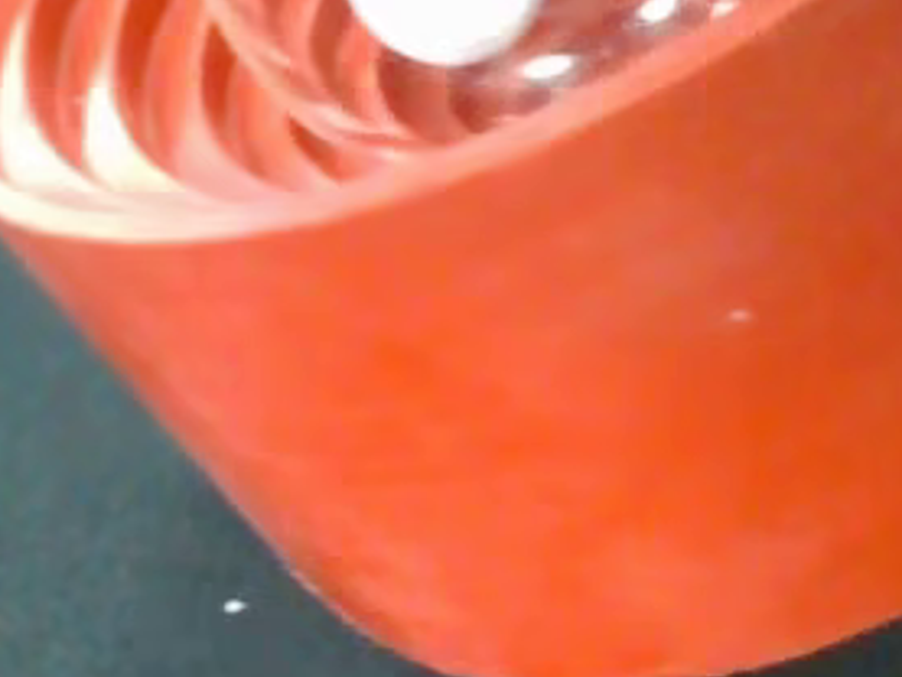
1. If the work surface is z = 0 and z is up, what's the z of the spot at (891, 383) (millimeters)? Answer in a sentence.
The spot at (891, 383) is 21 millimeters above the work surface.
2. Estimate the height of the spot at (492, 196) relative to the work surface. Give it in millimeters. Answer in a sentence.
The spot at (492, 196) is 48 millimeters above the work surface.
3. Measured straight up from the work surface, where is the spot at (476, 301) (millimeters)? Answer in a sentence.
Measured up from the work surface, the spot at (476, 301) is at 41 millimeters.
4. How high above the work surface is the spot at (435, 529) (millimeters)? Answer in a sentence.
Measured up from the work surface, the spot at (435, 529) is at 20 millimeters.
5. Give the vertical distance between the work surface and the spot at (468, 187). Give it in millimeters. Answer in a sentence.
The spot at (468, 187) is 49 millimeters above the work surface.
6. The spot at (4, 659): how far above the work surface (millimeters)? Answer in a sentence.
Measured up from the work surface, the spot at (4, 659) is at 0 millimeters.
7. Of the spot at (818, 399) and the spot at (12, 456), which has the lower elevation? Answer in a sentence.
Of the spot at (818, 399) and the spot at (12, 456), the spot at (12, 456) is lower.
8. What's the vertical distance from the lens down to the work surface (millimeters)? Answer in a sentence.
The camera is 114 millimeters above the work surface.
